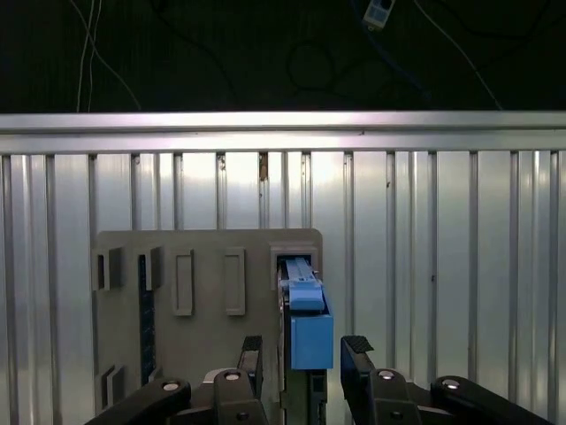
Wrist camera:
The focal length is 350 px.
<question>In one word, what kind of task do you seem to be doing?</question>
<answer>Assembly</answer>
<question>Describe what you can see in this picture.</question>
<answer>Your black gripper fingers are on either side of a blue part in a grey plate with several slots, which lies on a ridged metal surface with a dark area and some cables beyond it.</answer>
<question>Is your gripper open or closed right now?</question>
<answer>Your gripper is open.</answer>
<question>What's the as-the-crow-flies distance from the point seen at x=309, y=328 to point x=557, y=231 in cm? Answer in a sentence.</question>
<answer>It's about 30.4 cm.</answer>
